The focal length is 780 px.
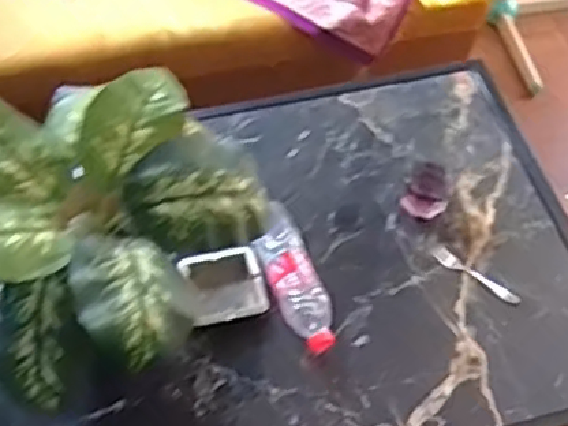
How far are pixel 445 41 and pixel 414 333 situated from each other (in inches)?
31.22

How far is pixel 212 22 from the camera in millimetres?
1481

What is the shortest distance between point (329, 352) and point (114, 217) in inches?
13.82

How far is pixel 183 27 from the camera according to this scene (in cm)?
148.4

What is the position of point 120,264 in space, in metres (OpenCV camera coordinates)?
(-0.160, 0.051, 0.764)

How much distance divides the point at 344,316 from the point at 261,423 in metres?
0.190

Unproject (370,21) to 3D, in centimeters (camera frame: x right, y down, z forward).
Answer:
(16.8, -36.7, 153.3)

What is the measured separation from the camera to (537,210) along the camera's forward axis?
1.173 metres

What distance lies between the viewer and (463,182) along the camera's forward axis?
1.190 meters

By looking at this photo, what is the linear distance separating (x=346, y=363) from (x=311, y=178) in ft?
0.993

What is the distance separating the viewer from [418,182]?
113.9 centimetres

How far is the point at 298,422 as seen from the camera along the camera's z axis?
0.982 m

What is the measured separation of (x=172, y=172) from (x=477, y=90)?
2.120ft

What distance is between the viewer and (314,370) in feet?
3.354

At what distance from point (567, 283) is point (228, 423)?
0.521m

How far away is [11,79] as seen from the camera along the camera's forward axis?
1454 mm

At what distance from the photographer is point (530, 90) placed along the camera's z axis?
6.608 ft

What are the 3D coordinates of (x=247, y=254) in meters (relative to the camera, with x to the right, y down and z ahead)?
(-0.050, 0.059, 1.089)
